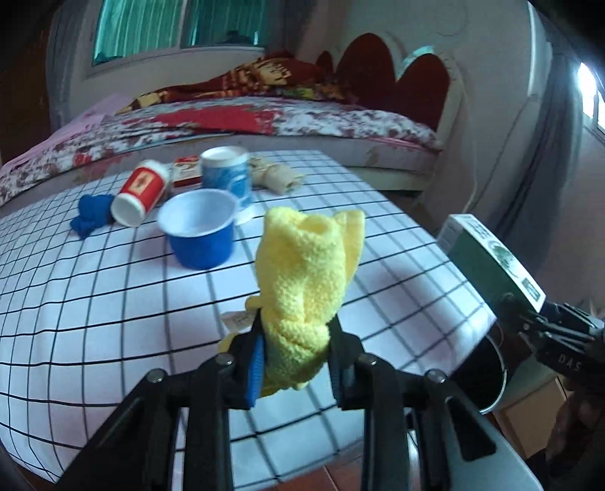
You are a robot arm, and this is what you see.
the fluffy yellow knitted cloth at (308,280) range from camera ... 87 mm.
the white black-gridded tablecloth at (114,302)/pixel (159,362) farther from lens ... The white black-gridded tablecloth at (114,302).
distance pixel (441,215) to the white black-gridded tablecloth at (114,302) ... 1199 mm.
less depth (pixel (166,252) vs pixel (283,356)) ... Pixel (283,356).
